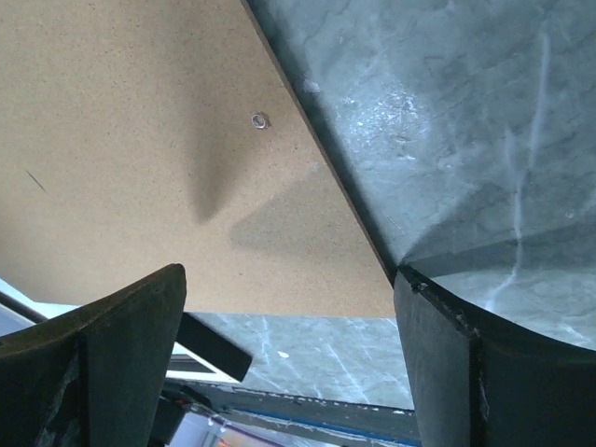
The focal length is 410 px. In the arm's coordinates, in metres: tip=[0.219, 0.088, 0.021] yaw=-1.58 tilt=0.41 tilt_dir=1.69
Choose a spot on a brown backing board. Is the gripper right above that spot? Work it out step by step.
Brown backing board: pixel (95, 172)
Spot straight below the gripper: (298, 254)
Gap right in the picture ≈ -0.083 m
Gap up in the picture ≈ 0.017 m
Picture right, in the arm's axes = (cos(yaw), sin(yaw)) = (cos(-1.58), sin(-1.58)) = (-0.009, -1.000)
Picture up, in the arm's axes = (-sin(yaw), cos(yaw)) = (1.000, -0.009)
Move = gap right * picture right + gap up * picture up = -0.083 * (-0.009, -1.000) + 0.017 * (1.000, -0.009) = (0.018, 0.083) m
New position = tip + move = (0.219, 0.088) + (0.018, 0.083) = (0.237, 0.171) m
Length of the move = sqrt(0.018^2 + 0.083^2) = 0.085 m
Lined up (within 0.02 m)? 0.085 >= 0.02, so no
